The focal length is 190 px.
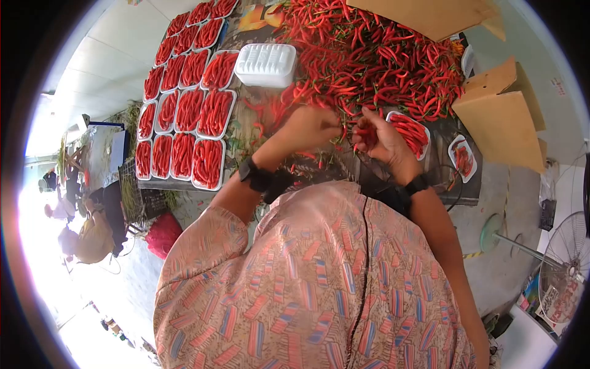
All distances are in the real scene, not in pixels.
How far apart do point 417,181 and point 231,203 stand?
12.35 inches

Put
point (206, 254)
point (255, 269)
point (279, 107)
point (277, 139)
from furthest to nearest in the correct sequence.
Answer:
point (279, 107)
point (277, 139)
point (206, 254)
point (255, 269)

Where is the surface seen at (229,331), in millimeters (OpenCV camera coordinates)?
(-62, 103, 106)

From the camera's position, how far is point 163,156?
407mm

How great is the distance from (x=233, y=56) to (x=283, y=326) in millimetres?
557

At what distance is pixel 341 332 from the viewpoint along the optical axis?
11.2cm

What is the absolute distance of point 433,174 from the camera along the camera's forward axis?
454mm

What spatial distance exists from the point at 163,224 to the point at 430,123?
1.588 metres

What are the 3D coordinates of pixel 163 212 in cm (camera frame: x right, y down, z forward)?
(-115.9, 13.1, 113.4)

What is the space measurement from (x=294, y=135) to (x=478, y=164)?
1.973 feet

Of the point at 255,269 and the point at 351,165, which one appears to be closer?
the point at 255,269

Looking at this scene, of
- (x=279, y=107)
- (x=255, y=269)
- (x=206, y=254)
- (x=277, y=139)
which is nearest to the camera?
(x=255, y=269)

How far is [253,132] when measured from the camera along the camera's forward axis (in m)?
0.430

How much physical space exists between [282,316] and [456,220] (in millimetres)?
1731

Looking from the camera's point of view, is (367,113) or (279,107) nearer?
(367,113)

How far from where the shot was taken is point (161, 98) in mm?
386

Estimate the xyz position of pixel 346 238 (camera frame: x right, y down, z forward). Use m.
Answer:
(0.034, 0.043, 0.183)

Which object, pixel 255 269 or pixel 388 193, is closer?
pixel 255 269

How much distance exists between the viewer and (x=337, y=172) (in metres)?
0.449

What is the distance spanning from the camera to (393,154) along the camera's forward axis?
0.305 meters

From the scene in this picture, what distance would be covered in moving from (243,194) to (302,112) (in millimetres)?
166

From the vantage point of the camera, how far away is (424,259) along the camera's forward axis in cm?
16.8

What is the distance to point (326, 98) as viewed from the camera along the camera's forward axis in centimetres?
40.3
